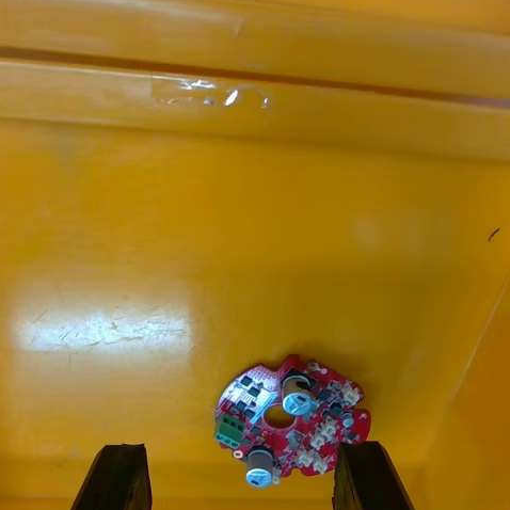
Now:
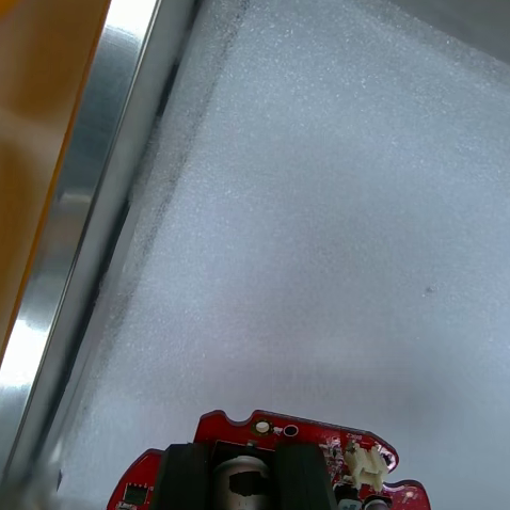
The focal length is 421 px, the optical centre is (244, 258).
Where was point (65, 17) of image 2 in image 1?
out of view
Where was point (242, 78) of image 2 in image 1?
out of view
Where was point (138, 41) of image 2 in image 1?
out of view
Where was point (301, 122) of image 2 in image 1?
out of view
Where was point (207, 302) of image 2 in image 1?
out of view
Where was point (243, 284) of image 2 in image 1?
out of view
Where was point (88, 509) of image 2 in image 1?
out of view
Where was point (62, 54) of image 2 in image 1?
out of view
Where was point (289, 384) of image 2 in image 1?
out of view
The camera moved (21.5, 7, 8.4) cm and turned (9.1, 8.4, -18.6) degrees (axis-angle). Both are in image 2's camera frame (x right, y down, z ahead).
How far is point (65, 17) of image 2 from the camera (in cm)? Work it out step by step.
In image 1: out of view, so can't triangulate
Estimated depth ~ 12.0 cm
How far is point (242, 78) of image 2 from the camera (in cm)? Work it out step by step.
In image 1: out of view, so can't triangulate
Estimated depth ~ 12.3 cm
